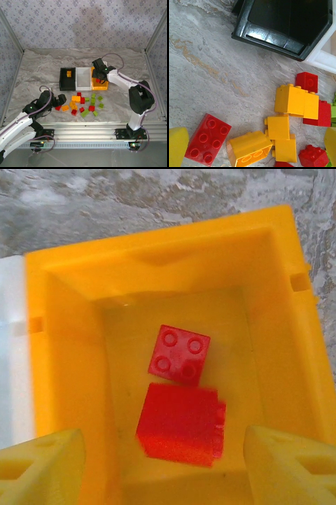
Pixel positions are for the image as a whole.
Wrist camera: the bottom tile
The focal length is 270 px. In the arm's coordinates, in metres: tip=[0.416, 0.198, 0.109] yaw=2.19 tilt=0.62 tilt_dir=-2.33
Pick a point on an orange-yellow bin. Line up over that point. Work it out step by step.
Orange-yellow bin: pixel (48, 344)
Going straight down, the gripper lands at: (175, 423)
Error right in the picture: about -0.051 m
Error up in the picture: about 0.037 m
Picture right, in the arm's axes = (cos(yaw), sin(yaw)) = (cos(2.19), sin(2.19)) = (-0.580, 0.814)
Picture up, in the arm's axes = (-sin(yaw), cos(yaw)) = (-0.814, -0.580)
Move = error right * picture right + error up * picture up = -0.051 * (-0.580, 0.814) + 0.037 * (-0.814, -0.580) = (-0.001, -0.063) m
Target = tip + move = (0.416, 0.198) + (-0.001, -0.063) = (0.415, 0.135) m
Length of the move = sqrt((-0.001)^2 + (-0.063)^2) = 0.063 m
Already lined up (within 0.02 m)? 0.063 >= 0.02, so no
